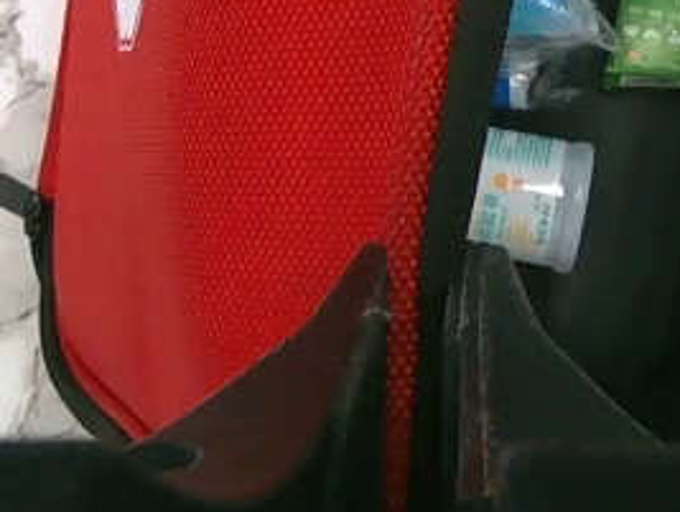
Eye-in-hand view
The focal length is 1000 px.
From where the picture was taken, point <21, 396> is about 42.3 centimetres away.
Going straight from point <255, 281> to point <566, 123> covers 21.8 centimetres.
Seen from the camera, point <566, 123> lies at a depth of 35.1 centimetres.
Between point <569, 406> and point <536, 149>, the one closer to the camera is point <569, 406>.
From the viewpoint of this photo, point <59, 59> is 40.7 centimetres away.
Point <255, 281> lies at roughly 16.1 centimetres from the camera.
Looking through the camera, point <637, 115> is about 34.8 centimetres away.
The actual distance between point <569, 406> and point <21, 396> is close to 36.8 centimetres.
